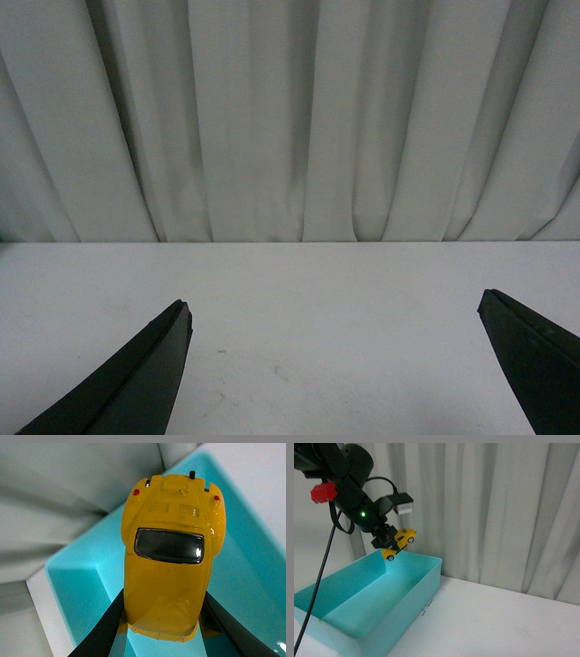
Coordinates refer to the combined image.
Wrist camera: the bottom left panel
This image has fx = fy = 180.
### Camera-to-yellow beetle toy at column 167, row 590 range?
~7.1 cm

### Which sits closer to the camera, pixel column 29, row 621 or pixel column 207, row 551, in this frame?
pixel column 207, row 551

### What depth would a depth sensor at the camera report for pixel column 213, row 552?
~7.3 cm

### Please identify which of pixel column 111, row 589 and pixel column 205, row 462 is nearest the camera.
pixel column 205, row 462

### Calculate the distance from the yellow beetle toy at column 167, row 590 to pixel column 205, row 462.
~15.7 cm

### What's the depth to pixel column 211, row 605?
~7.8 cm

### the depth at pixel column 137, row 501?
~7.7 cm

